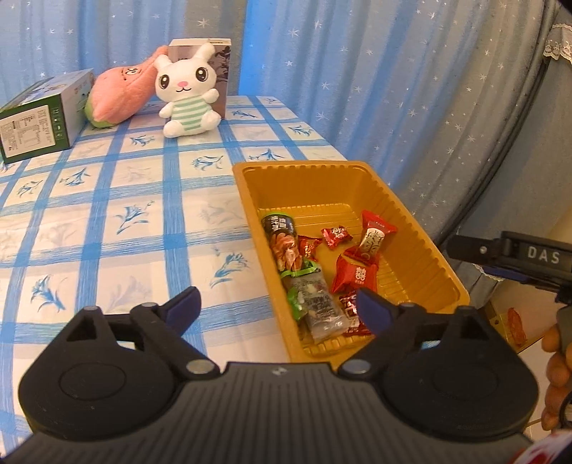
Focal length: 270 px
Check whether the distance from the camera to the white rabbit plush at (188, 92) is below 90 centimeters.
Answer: yep
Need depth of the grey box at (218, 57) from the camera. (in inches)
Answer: Depth: 18.8 inches.
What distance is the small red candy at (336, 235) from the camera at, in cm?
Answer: Its depth is about 35.0 centimeters.
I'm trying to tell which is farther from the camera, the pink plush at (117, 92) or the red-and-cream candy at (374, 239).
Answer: The pink plush is the more distant one.
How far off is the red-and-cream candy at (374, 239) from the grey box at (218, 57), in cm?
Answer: Approximately 47.7 centimeters.
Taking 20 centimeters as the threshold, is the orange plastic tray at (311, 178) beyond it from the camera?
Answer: yep
